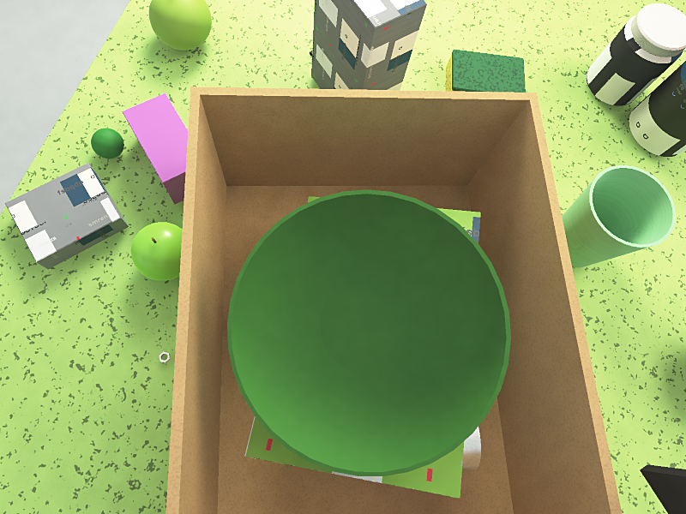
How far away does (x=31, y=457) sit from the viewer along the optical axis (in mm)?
461

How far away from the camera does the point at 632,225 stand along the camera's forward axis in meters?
0.533

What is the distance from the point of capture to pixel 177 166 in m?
0.510

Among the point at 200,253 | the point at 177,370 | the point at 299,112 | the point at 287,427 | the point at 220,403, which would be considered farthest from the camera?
the point at 220,403

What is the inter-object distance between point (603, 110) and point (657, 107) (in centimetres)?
7.0

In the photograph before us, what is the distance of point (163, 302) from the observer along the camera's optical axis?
0.518 metres

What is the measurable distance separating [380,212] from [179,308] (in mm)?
160

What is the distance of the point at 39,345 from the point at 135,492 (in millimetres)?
174

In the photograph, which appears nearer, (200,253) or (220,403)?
(200,253)

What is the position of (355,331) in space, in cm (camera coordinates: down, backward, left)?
(5.9, -39.1, -1.0)

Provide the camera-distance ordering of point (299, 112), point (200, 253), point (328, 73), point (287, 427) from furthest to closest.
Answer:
point (328, 73)
point (299, 112)
point (200, 253)
point (287, 427)

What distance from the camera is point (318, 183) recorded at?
0.569 m

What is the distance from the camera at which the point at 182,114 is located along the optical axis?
0.591 metres

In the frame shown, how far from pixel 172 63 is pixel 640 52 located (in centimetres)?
55.9

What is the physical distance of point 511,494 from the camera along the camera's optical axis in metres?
0.485

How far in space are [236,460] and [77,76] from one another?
1.569 meters

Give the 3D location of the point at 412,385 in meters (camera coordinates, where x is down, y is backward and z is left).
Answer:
(0.099, -0.379, -0.054)

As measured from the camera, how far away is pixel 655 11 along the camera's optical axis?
56.8cm

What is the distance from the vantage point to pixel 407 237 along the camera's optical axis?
373 mm

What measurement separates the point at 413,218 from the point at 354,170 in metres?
0.199

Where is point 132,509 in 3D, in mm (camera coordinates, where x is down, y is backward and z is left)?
(234, -455, 195)

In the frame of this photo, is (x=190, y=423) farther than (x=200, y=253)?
No
